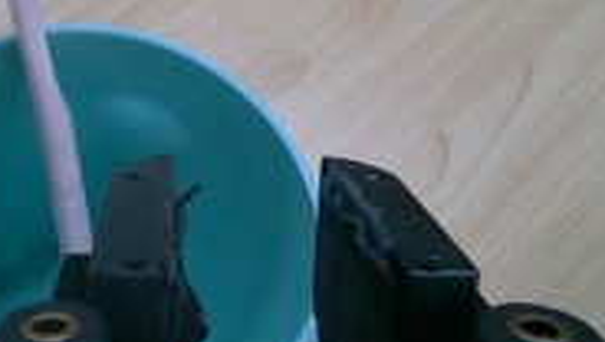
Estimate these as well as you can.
(1) Can you tell how far pixel (156,205) is from the camera? Report lengths in centimeters. Round it. Say it as you would aloud.
Solution: Nine centimetres.
(2) How far is pixel (241,244) from where the picture was taken? Report lengths in centimeters. Round it. Say it as you would aloud.
Solution: Seventeen centimetres.
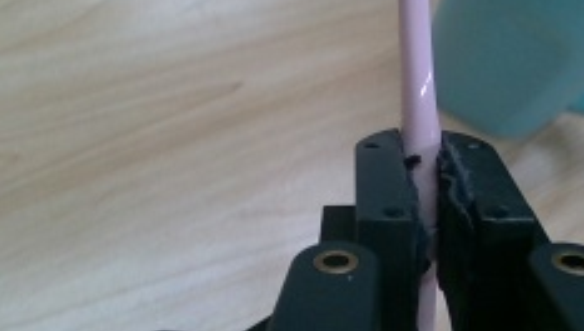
(3) Can you tell how far pixel (53,43) is from the camera? Report lengths in centimeters. Round it. Say it as you would aloud.
Solution: Twenty-five centimetres.
(4) How far is pixel (16,226) from where the picture was taken? Report lengths in centimeters. Round it. Say it as you would aloud.
Solution: Twenty-one centimetres.
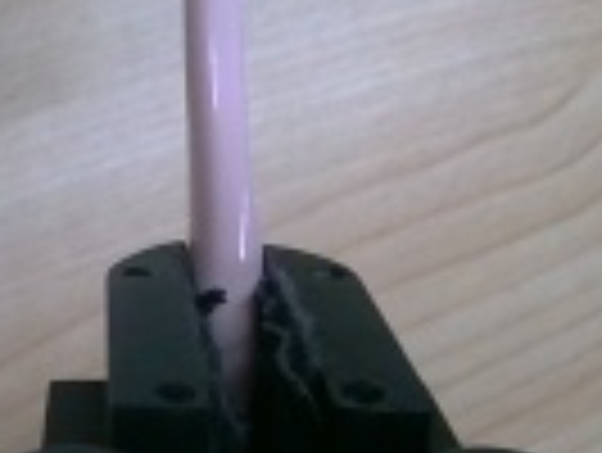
(5) Can you tell how far pixel (396,314) is from the camera? Report lengths in centimeters. Round it. Say it as you would aloud.
Solution: Eighteen centimetres.
(6) How far is pixel (255,278) from where the picture was taken? Report lengths in centimeters. Round it. Say it as you would aloud.
Solution: Ten centimetres.
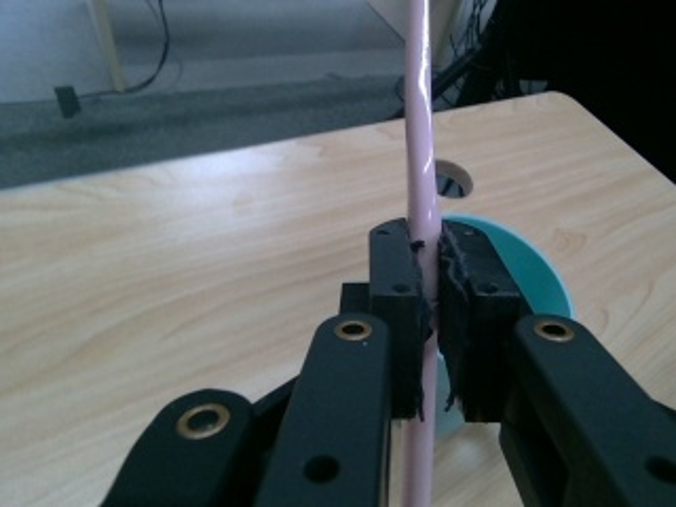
(7) Can you tell how far the mug at (520,258) is from the camera? Report lengths in centimeters. Round it. Say it as you would aloud.
Solution: Twenty-three centimetres.
(8) How far is pixel (548,136) from where the picture was taken? Report lengths in centimeters. Round it. Say it as you would aloud.
Solution: Forty-nine centimetres.
